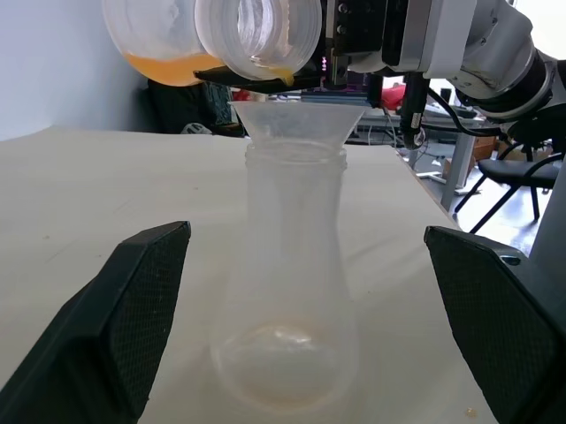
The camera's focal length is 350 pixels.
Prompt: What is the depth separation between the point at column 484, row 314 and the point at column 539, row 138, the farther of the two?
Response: With the point at column 484, row 314 set to zero depth, the point at column 539, row 138 sits at 258 millimetres.

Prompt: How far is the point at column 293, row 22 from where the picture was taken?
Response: The distance between the lens and the point at column 293, row 22 is 160 millimetres.

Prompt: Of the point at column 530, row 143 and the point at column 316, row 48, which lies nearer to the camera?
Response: Looking at the point at column 530, row 143 and the point at column 316, row 48, what sits nearer the lens is the point at column 316, row 48.

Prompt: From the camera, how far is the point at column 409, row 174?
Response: The point at column 409, row 174 appears at a camera distance of 615 millimetres.

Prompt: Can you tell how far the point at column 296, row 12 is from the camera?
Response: The point at column 296, row 12 lies at roughly 159 millimetres from the camera.

